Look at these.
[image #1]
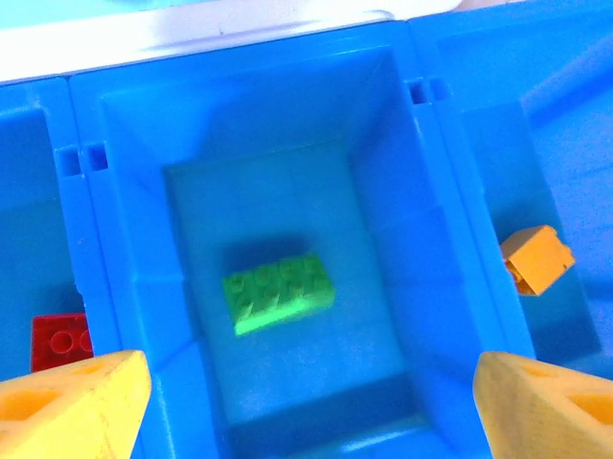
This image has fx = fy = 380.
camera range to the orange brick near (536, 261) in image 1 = 25.1cm.
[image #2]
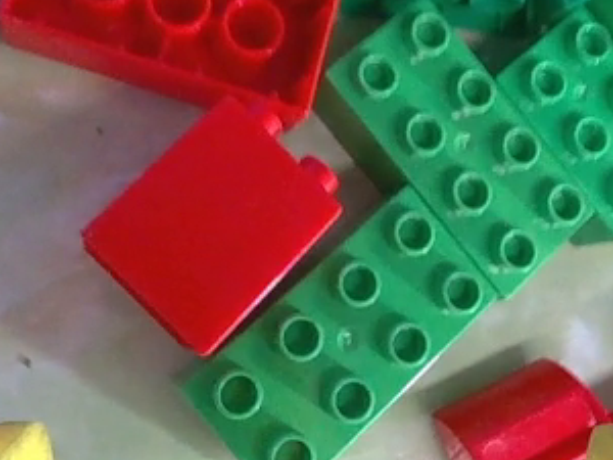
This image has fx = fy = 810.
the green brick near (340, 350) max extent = 6.2cm.
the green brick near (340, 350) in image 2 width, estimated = 3.1cm.
